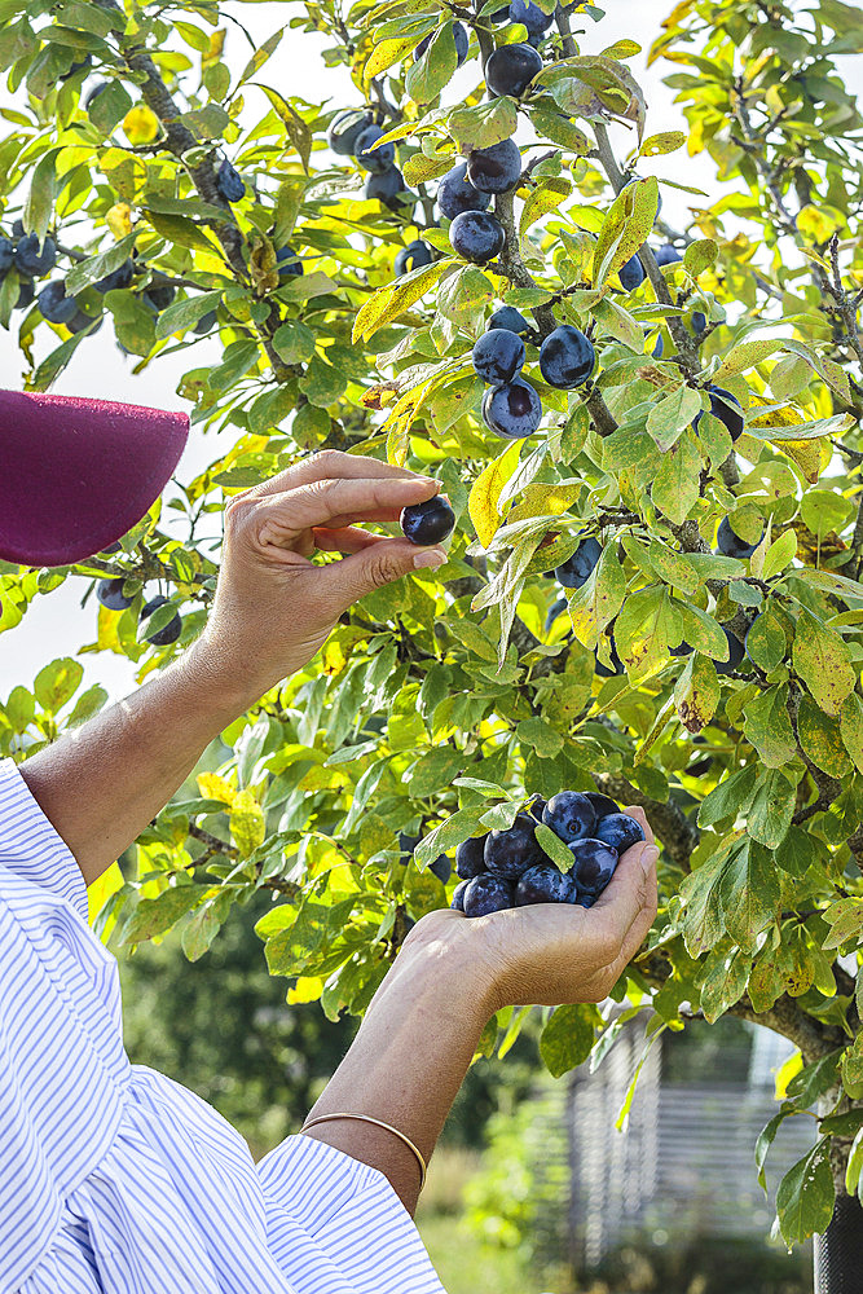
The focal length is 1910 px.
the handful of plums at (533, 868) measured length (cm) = 10.8
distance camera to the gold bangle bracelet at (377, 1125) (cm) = 90.0
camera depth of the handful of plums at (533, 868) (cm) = 105.0
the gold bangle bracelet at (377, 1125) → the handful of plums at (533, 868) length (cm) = 19.9
